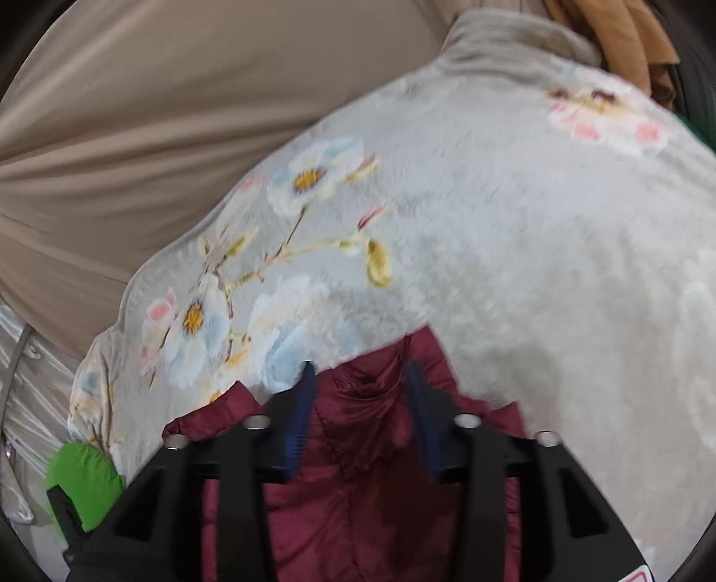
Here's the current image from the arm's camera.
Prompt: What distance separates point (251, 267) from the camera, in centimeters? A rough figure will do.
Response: Estimated at 35 centimeters.

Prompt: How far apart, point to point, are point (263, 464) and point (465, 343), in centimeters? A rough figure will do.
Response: Estimated: 17 centimeters.

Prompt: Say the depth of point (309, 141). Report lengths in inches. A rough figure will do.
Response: It's roughly 16 inches from the lens.

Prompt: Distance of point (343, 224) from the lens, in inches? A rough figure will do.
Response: Roughly 12 inches from the viewpoint.

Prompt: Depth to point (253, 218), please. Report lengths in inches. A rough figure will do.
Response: 15 inches from the camera.

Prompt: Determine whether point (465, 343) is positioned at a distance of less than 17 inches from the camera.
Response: Yes

